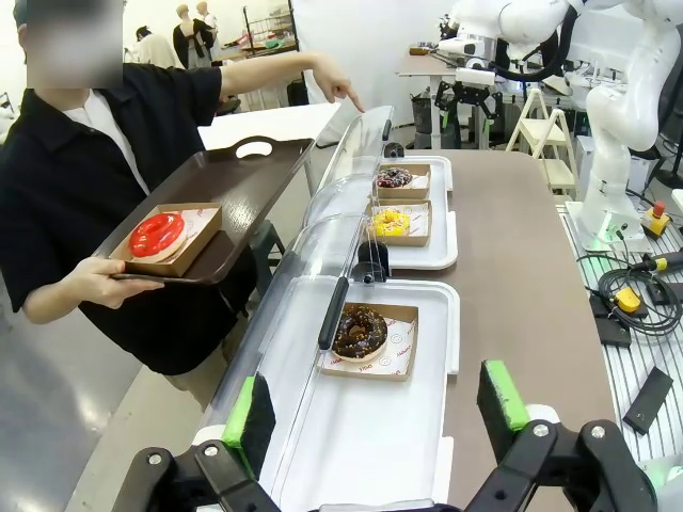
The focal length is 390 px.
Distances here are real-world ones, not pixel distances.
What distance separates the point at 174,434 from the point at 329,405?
123.5cm

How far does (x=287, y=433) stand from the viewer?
47.9 cm

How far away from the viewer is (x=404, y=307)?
0.604 m

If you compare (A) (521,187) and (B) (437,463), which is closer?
(B) (437,463)

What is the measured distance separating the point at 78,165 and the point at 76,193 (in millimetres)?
42

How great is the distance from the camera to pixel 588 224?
910 millimetres

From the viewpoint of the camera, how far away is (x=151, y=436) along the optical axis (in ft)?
4.567

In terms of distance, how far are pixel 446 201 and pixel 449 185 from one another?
7.3cm

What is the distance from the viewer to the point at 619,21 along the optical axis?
1.410 meters

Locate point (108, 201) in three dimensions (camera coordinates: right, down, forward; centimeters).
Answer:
(-36.3, -9.4, 52.6)

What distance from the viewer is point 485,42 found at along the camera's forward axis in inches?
25.95

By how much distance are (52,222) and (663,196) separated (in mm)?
3333

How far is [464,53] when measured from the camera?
655 millimetres

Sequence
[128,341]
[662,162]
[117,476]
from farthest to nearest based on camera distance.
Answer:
1. [662,162]
2. [117,476]
3. [128,341]

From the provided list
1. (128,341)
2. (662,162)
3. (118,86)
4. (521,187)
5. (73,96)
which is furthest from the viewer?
(662,162)

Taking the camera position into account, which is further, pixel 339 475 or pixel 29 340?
pixel 29 340

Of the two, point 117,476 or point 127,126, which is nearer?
point 127,126

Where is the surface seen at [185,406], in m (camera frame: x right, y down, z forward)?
(-0.675, 0.634, 1.510)

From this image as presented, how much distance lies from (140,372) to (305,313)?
146.0 centimetres

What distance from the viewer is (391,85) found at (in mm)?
2834

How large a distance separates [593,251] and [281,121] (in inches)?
49.58

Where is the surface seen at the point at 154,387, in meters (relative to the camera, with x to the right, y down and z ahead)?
(-0.872, 0.593, 1.603)

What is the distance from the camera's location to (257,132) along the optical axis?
4.817 ft
